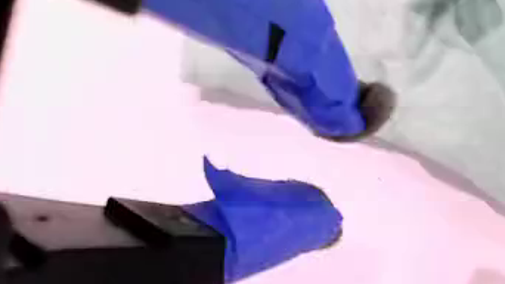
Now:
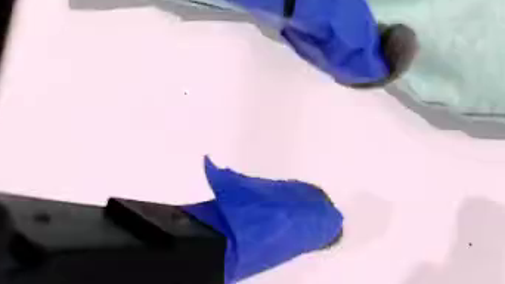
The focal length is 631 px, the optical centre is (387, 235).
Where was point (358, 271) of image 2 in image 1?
out of view
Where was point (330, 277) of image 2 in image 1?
out of view
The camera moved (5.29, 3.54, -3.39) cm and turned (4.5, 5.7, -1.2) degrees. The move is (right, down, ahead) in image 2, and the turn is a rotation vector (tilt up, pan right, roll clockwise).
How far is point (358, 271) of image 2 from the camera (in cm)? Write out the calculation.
Match in image 1: out of view, so can't triangulate
Estimated depth ~ 19.2 cm
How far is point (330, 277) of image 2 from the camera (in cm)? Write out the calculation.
Match in image 1: out of view, so can't triangulate
Estimated depth ~ 19.6 cm
